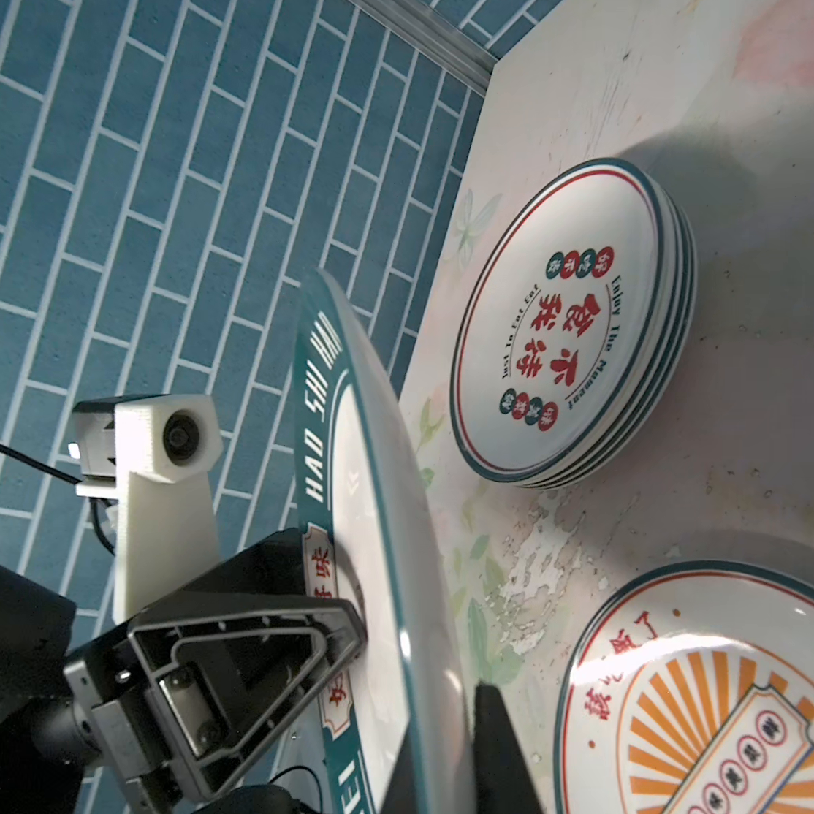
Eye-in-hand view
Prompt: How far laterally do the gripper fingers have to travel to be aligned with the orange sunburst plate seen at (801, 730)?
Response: 13.0 cm to the right

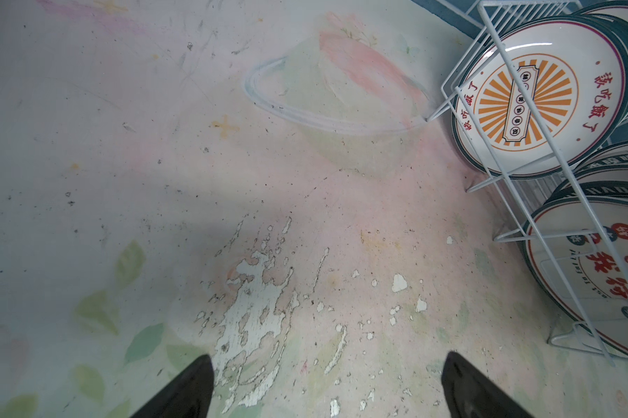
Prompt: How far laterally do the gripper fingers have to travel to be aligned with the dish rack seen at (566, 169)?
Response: 23.0 cm to the right

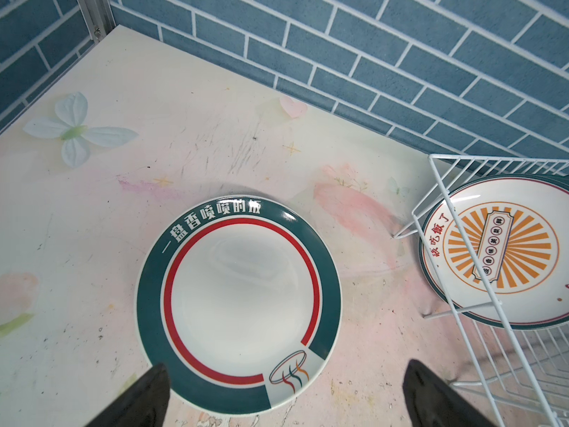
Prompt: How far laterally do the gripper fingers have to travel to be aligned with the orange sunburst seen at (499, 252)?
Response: 28.2 cm to the right

